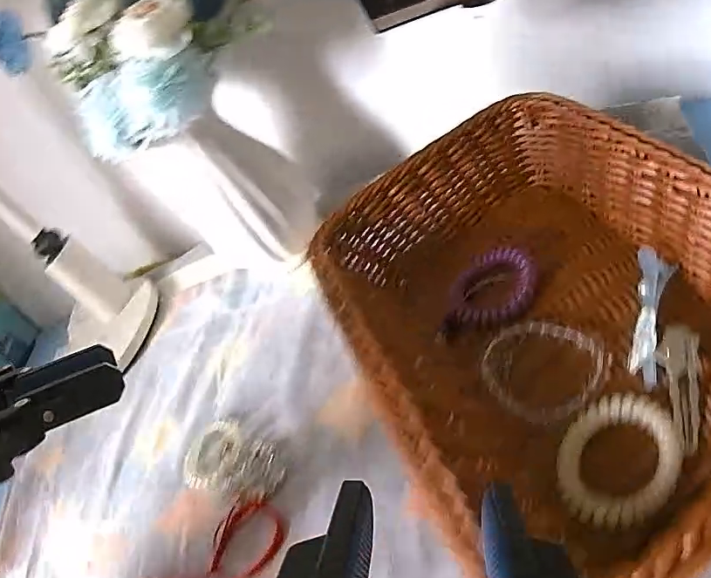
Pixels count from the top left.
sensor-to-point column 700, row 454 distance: 18.0 centimeters
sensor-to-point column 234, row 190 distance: 39.7 centimeters
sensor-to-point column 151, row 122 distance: 32.8 centimeters
